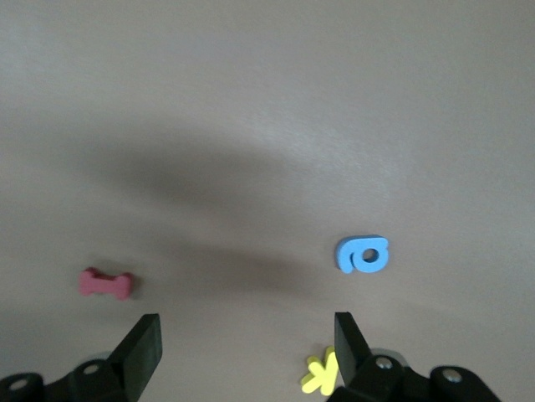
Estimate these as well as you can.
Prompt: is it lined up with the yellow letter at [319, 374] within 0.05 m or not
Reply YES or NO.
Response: NO.

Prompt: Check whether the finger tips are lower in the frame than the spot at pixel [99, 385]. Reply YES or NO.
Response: NO.

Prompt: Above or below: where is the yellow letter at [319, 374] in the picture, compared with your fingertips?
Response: Below.

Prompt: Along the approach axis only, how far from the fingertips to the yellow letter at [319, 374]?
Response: 2.0 in.

